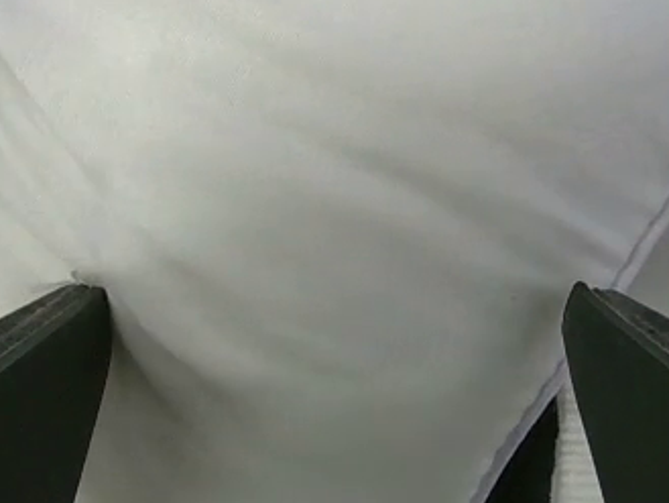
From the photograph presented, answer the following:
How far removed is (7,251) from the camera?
157mm

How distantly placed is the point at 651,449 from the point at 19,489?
0.089 meters

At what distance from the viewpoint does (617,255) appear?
15.0 cm

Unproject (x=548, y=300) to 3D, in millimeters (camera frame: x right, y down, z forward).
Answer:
(40, 9, 151)

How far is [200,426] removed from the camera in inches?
6.03

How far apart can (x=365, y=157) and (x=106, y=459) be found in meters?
0.077

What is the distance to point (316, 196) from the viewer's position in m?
0.143

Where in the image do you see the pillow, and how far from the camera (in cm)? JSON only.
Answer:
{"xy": [362, 74], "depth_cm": 14.1}

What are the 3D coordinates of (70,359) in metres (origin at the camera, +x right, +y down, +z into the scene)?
(-0.043, 0.017, 0.131)

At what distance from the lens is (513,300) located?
150 millimetres

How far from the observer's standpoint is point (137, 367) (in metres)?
0.151

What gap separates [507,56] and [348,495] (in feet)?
0.288

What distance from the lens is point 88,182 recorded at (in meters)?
0.146

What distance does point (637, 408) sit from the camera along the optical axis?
0.393 ft

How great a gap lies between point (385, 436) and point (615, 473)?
43mm
